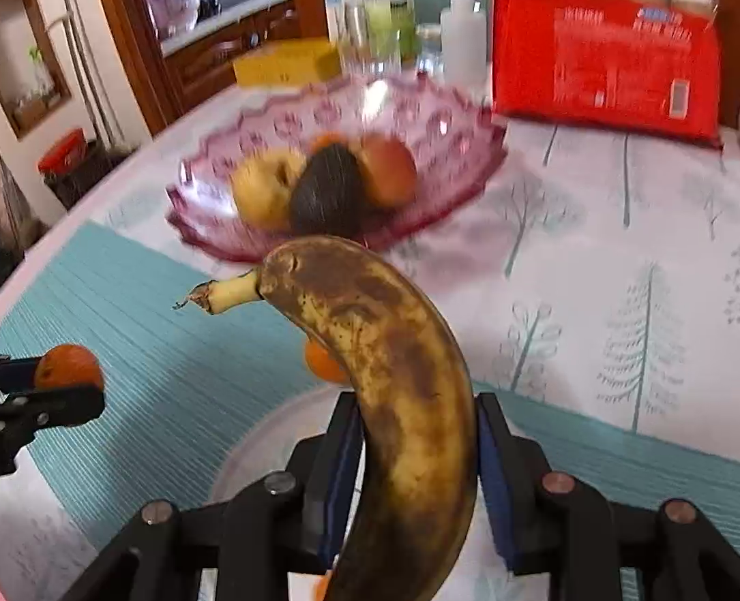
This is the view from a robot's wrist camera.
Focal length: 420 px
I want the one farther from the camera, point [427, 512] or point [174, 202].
Point [174, 202] is the farther one.
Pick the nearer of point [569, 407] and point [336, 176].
Should be point [569, 407].
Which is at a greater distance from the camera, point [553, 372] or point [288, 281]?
Point [553, 372] lies farther out.
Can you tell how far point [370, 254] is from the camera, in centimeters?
Depth: 12.8 centimetres.
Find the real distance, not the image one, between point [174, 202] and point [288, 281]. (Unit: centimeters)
Looks like 22.1 centimetres.
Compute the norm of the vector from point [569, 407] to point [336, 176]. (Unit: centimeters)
Approximately 21.4 centimetres.
